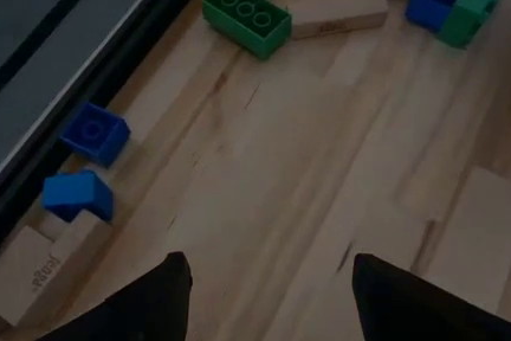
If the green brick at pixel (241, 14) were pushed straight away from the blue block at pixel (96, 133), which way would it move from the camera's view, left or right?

Right.

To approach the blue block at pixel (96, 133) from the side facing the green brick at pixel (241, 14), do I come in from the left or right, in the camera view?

Right.

